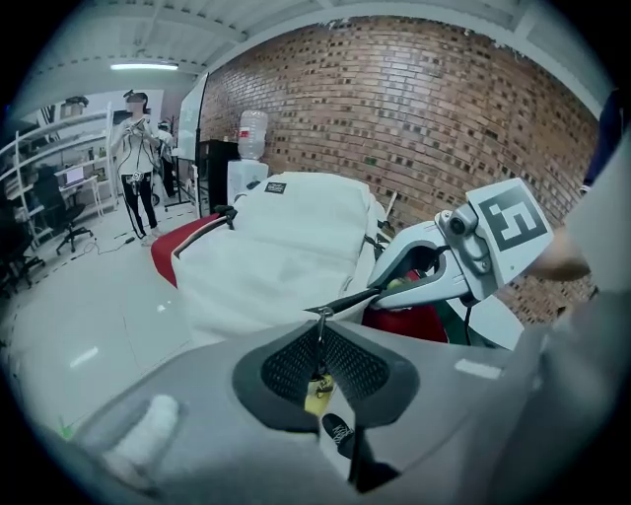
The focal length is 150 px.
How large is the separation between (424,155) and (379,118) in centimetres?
39.8

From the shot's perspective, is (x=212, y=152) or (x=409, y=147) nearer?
(x=409, y=147)

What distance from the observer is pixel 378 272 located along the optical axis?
16.3cm

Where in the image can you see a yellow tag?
[317,395]

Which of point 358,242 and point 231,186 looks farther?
point 231,186

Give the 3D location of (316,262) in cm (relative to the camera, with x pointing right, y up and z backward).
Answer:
(-0.2, -2.2, -22.0)

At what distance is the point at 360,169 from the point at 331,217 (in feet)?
3.107

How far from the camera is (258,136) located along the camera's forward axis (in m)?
1.083

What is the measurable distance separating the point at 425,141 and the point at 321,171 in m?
0.798

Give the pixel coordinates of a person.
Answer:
(138, 158)

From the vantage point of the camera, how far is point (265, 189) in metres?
0.303

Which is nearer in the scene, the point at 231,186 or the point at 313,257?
the point at 313,257

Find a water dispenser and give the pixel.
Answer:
[246, 168]

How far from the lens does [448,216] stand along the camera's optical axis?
0.135 m

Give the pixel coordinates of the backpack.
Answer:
(286, 247)

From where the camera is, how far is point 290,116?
3.564 feet

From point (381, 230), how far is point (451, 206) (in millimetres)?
905

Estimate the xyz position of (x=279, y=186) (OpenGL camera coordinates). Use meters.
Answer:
(-0.084, 0.133, -0.304)

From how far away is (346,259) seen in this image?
0.753 feet

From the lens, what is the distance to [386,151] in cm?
86.5

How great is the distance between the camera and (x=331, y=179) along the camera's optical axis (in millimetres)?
351
